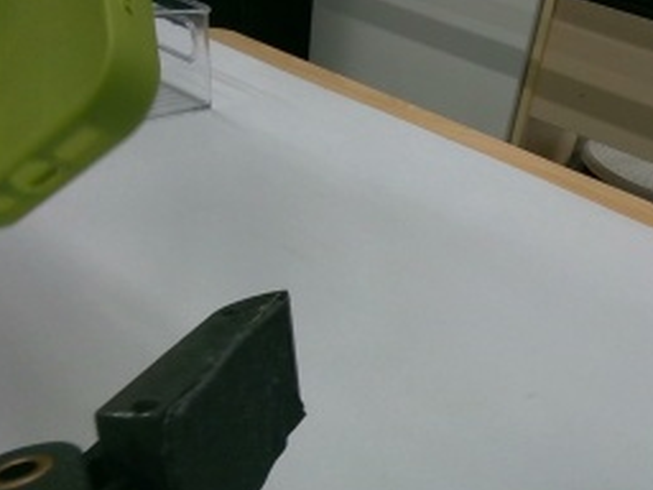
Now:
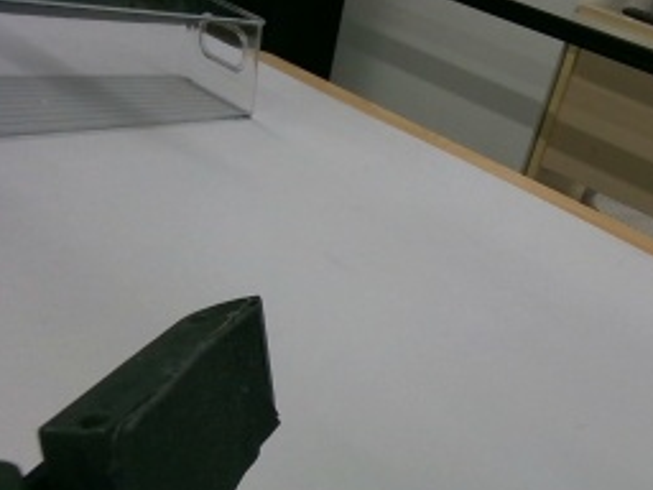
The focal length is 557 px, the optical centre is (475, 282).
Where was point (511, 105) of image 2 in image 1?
[494, 57]
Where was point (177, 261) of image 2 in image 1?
[140, 266]
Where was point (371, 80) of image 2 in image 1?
[350, 44]
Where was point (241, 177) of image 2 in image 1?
[202, 172]
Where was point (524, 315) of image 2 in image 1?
[484, 287]
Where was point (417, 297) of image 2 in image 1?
[377, 279]
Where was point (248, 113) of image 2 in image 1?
[208, 103]
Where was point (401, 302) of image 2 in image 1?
[361, 286]
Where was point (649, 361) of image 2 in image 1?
[607, 322]
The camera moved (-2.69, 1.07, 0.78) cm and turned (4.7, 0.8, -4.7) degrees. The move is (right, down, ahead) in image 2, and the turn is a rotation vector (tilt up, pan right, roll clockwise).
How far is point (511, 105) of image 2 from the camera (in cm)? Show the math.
Match in image 1: (494, 57)
Lens distortion: small
Corrected for the turn = (494, 57) rotated by (-4.7, -0.8, 4.7) degrees = (502, 111)
Disparity in x = 502 - 511 = -9 px, too small to triangulate
Estimated depth ≈ 153.8 cm
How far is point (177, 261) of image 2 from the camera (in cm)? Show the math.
Match in image 1: (140, 266)
Lens distortion: small
Corrected for the turn = (140, 266) rotated by (-4.7, -0.8, 4.7) degrees = (130, 284)
Disparity in x = 130 - 177 = -47 px
Pixels from centre = 130 - 475 = -345 px
Depth = (focal length * move right - pixels from centre * move ahead) / disparity = (557 * (-2.69) - (-345) * 0.78) / (-47) = (-1498.33 - (-269.1)) / (-47) = -1229.23 / (-47) = 26.2 cm
